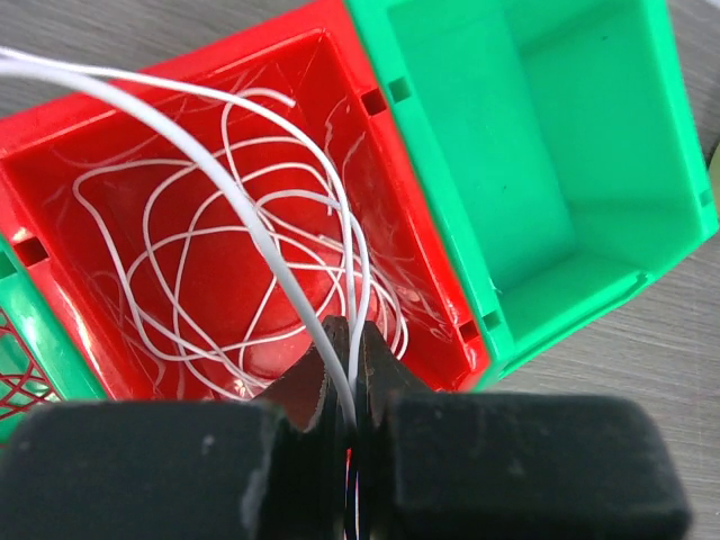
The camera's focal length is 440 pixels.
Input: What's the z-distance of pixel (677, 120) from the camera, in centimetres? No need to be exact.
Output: 18 cm
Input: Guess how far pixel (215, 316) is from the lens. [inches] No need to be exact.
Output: 8 in
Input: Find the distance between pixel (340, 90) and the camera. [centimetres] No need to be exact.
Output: 15 cm
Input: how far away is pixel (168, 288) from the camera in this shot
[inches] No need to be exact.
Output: 8 in
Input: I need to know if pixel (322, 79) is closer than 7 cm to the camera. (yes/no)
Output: no
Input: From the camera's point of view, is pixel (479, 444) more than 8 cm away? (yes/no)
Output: no
